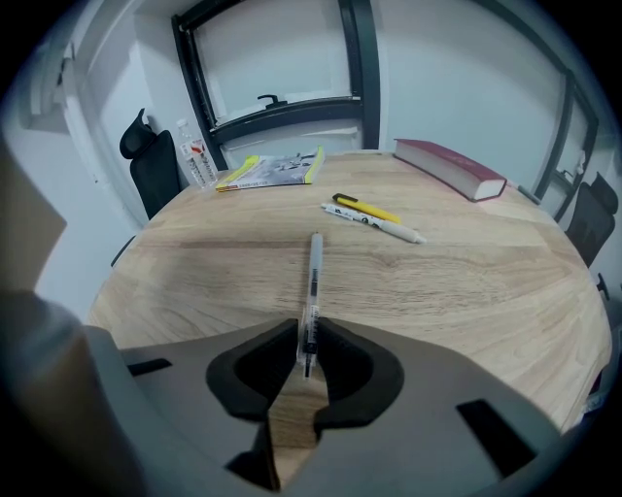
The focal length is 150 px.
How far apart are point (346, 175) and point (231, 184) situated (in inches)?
10.85

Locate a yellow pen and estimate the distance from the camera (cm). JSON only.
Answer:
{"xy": [364, 209], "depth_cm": 19.3}

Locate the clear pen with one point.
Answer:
[313,277]

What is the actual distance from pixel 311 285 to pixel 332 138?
860mm

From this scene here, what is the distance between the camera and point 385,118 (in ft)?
1.841

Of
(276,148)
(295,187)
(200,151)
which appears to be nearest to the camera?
(295,187)

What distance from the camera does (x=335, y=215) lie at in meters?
0.202

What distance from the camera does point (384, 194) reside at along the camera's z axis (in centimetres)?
22.4

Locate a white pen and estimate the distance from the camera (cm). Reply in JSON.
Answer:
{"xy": [379, 226], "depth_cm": 16.8}

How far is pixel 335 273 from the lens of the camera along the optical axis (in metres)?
0.139

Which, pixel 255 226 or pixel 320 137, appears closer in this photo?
pixel 255 226

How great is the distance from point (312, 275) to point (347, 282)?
3.3 cm

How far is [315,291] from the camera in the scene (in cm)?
12.5

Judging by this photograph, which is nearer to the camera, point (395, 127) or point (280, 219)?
point (280, 219)

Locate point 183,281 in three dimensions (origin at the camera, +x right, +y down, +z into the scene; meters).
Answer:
(-0.168, 0.046, 0.157)

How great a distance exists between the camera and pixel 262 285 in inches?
5.51

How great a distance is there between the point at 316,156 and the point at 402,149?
0.800ft

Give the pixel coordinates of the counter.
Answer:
[466,282]

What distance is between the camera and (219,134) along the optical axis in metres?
0.674

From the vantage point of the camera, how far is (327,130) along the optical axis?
0.665m

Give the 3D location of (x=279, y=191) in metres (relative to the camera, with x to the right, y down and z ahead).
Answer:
(-0.059, -0.110, 0.280)
